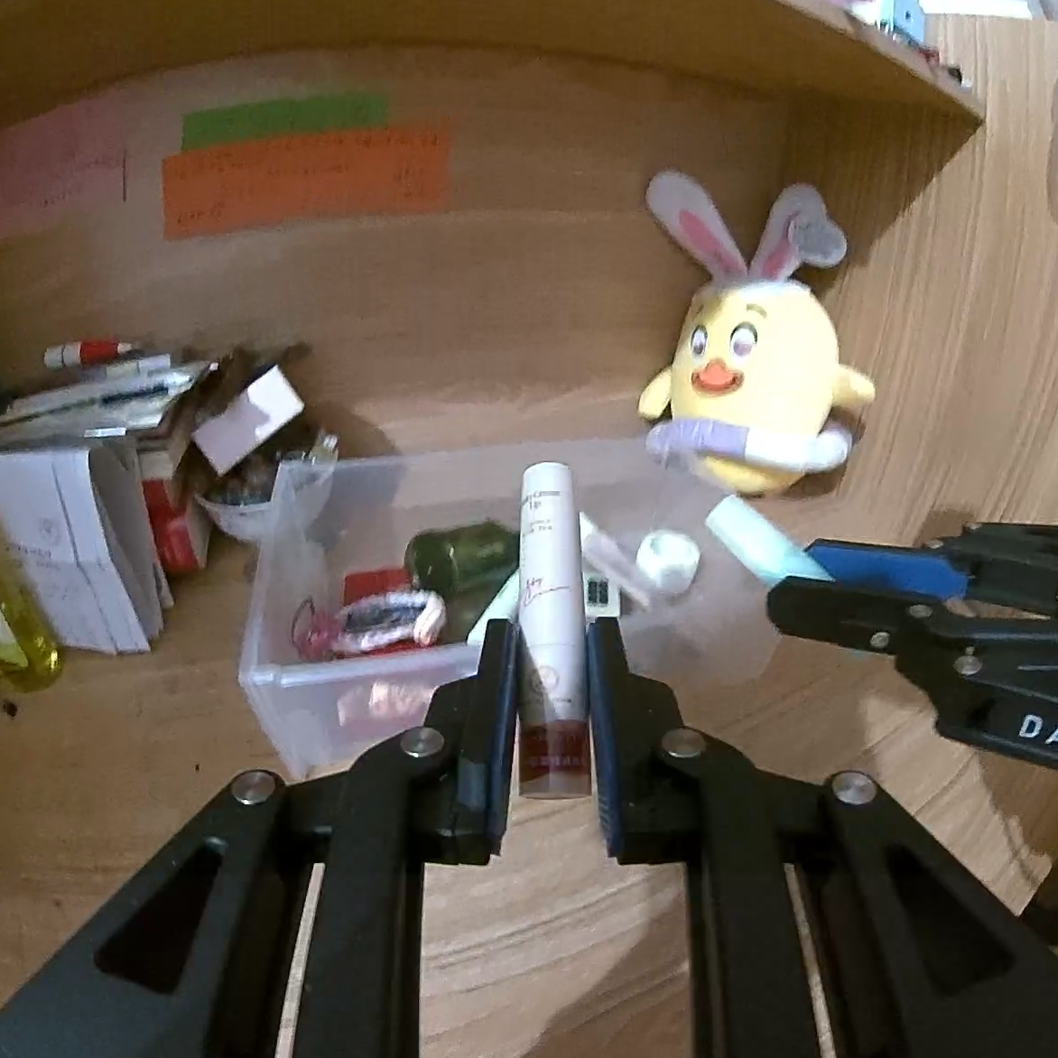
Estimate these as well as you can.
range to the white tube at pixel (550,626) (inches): 5
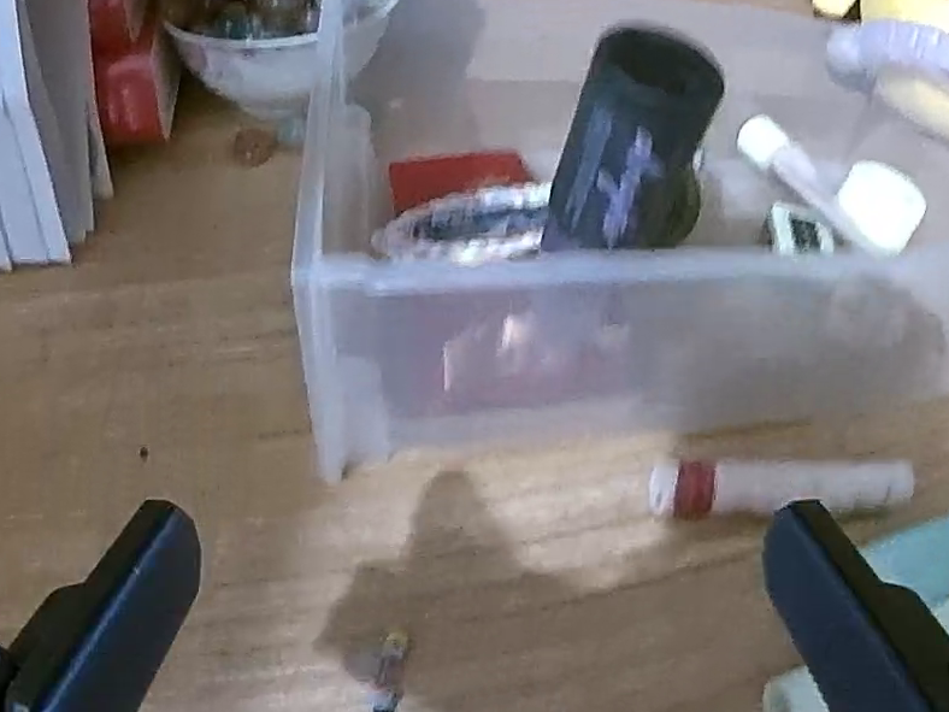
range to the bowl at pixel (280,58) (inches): 11
